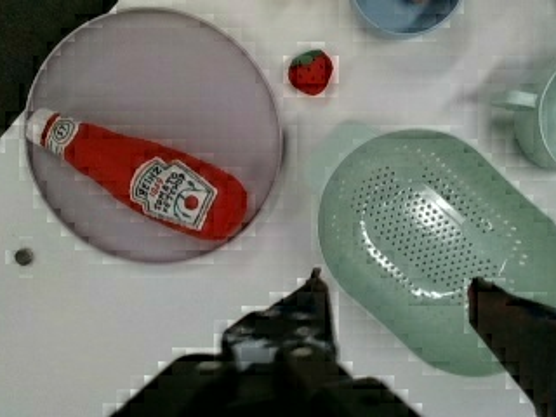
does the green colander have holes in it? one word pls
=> Yes
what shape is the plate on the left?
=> The plate is round.
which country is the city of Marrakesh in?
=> Morocco
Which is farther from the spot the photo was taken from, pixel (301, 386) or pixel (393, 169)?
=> Pixel (393, 169)
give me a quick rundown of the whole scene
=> A white tabletop seen from above, with a ketchup bottle lying on a round plate at the left and a strawberry near the top. A green strainer sits on the right, with part of a cup and a blue bowl at the edges. Dark gripper parts reach in from the bottom and right.
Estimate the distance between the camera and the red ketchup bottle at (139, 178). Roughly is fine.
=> 19 in
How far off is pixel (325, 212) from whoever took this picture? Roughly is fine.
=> 20 in
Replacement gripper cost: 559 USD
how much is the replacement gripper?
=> The replacement gripper costs 559 USD.
